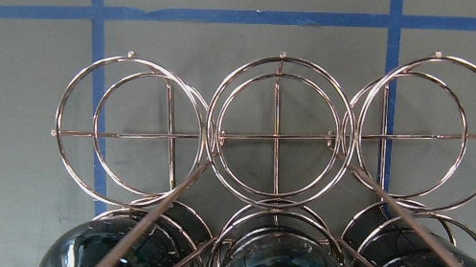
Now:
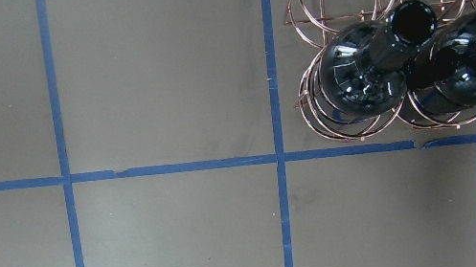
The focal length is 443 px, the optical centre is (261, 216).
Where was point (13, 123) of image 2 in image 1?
out of view
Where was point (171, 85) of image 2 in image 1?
out of view
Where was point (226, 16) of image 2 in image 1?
[47, 115]
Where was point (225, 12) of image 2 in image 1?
[46, 110]
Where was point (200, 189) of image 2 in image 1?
out of view
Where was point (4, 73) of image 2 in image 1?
out of view
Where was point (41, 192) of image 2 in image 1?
out of view
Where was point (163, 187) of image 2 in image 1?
out of view
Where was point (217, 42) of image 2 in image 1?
[34, 145]
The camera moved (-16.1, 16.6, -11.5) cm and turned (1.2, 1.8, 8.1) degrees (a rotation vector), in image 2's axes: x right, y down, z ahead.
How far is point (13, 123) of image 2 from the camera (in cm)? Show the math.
Match in image 1: out of view, so can't triangulate
Depth by eye: about 49.1 cm
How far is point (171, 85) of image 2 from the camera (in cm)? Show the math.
Match in image 1: out of view, so can't triangulate
Depth by eye: about 48.8 cm
